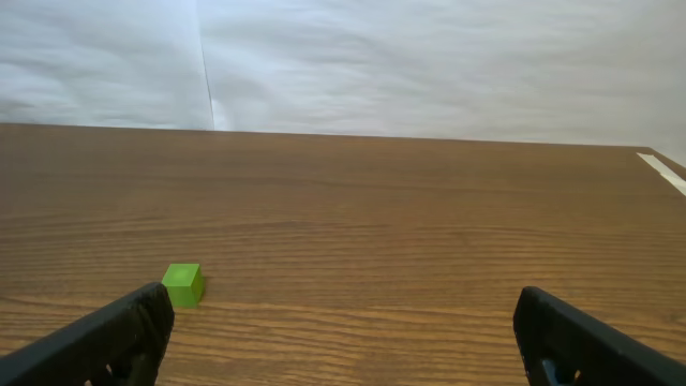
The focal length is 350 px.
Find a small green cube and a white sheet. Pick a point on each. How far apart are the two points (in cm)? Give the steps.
Small green cube: pixel (182, 280), depth ≈ 30.1 cm
White sheet: pixel (103, 69), depth ≈ 57.9 cm
Offset across the image ≈ 38.5 cm
Depth offset = 57.9 − 30.1 = 27.8 cm
Total distance = √(offset across the image² + depth offset²) = √(38.5² + 27.8²) = 47.5 cm
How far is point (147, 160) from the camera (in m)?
0.531
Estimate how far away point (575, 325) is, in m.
0.075
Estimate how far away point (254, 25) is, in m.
0.537
